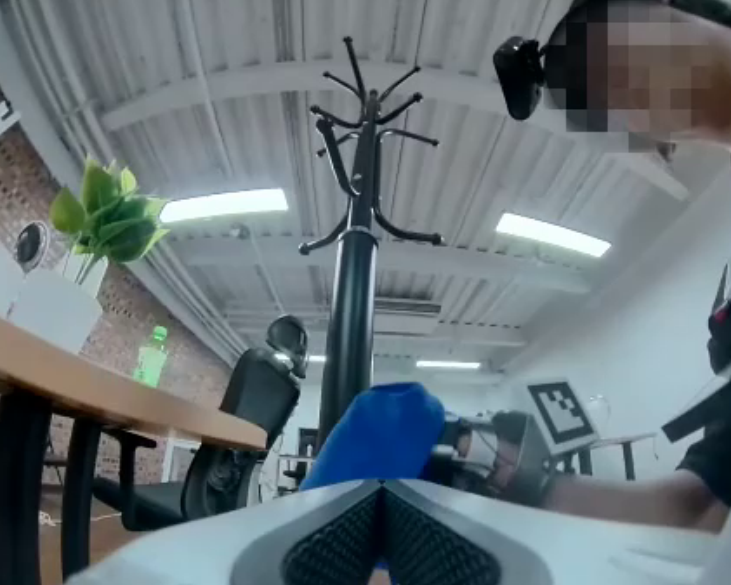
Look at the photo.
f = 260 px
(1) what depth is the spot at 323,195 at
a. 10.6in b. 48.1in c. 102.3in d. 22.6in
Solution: c
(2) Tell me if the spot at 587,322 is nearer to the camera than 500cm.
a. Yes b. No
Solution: a
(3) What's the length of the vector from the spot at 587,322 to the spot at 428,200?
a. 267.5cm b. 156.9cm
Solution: a
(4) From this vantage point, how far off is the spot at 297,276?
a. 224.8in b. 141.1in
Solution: b
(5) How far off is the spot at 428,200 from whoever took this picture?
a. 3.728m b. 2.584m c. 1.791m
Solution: b
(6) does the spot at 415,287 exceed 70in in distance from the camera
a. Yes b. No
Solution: a
